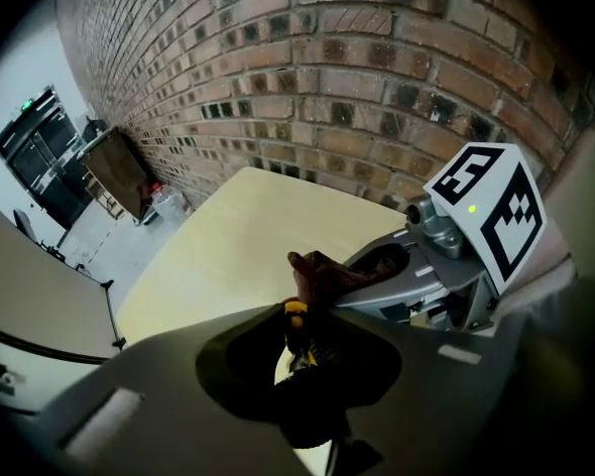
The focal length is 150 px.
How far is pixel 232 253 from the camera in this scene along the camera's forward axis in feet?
1.02

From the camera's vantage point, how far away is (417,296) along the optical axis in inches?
3.32

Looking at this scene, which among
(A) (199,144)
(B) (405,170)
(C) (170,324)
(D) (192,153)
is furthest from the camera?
(D) (192,153)

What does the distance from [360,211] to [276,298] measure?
28.2cm

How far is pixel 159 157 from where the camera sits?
816 mm

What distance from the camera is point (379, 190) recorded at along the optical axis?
13.63 inches

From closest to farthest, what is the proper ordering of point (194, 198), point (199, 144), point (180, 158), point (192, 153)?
point (199, 144) → point (192, 153) → point (180, 158) → point (194, 198)

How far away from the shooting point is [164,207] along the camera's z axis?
3.285ft

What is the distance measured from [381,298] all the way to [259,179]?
453 mm

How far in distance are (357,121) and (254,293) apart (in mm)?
391

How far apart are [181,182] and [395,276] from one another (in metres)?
1.38

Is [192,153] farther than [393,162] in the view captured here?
Yes

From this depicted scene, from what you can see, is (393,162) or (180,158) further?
(180,158)

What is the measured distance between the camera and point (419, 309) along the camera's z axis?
0.09m

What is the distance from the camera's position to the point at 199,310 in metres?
0.25

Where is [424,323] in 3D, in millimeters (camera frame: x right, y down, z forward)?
(238, 162, 218)

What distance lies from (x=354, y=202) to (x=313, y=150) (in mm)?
171

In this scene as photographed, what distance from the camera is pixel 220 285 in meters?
0.27

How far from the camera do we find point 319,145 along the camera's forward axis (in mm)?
330

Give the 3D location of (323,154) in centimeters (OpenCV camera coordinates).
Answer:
(6.5, -20.7, 34.6)

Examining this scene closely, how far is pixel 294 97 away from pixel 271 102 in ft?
0.21

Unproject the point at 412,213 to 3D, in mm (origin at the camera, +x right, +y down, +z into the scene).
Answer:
(102, -21, 115)

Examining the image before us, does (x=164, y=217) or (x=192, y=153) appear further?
(x=164, y=217)
